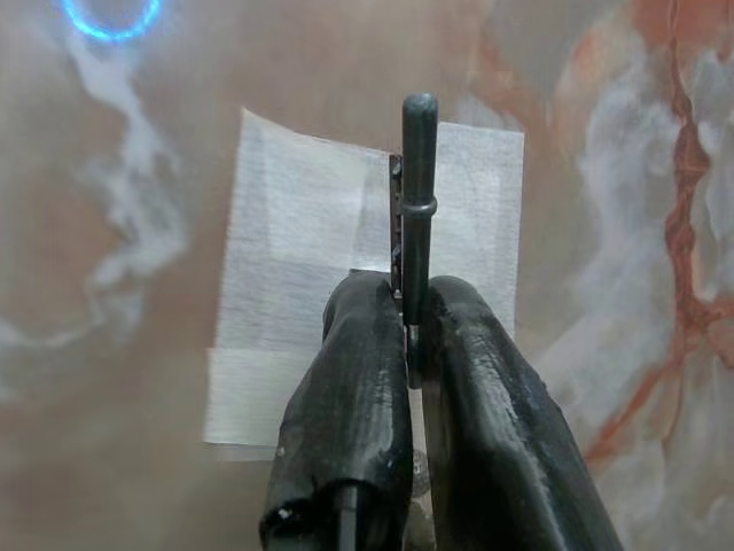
At what distance from the camera does point (107, 339) appear in mm?
approximately 112 millimeters
If I'm looking through this camera, how far away is the thin dark key @ (418, 195) in mm?
approximately 79 millimeters
the camera and point (171, 427) less than 300 millimeters apart? (yes/no)
yes
Point (296, 175) is it farther from camera than point (458, 359)? (yes/no)
yes
